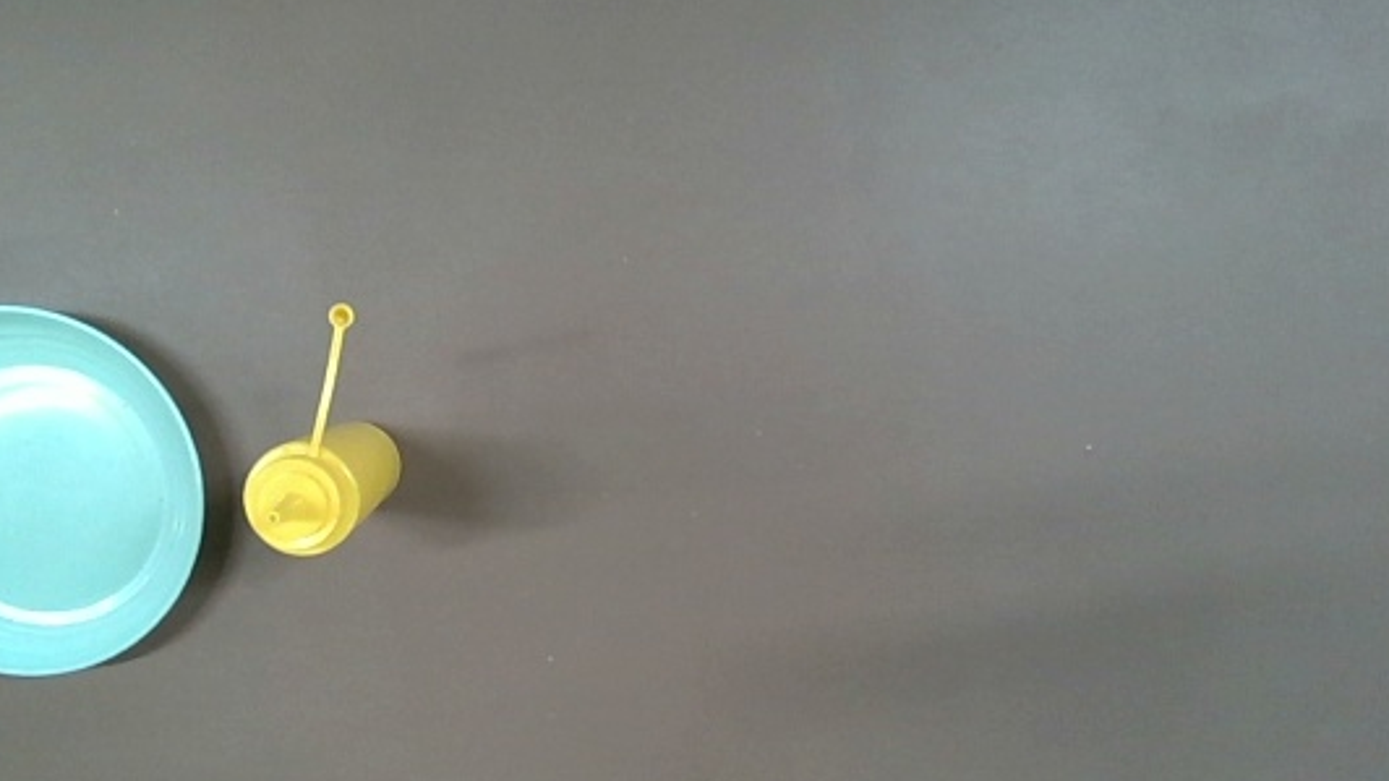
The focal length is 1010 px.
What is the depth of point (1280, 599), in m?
0.577
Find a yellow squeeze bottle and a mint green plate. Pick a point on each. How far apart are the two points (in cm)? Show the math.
Yellow squeeze bottle: pixel (306, 494), depth ~ 41.1 cm
Mint green plate: pixel (16, 489), depth ~ 55.1 cm
Gap in the image plane ~ 19.8 cm
Depth gap = 55.1 - 41.1 = 14.0 cm
Straight-line distance = sqrt(gap in the image plane**2 + depth gap**2) = sqrt(19.8**2 + 14.0**2) = 24.2 cm
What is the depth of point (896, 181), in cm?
53.9
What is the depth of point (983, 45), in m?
0.529
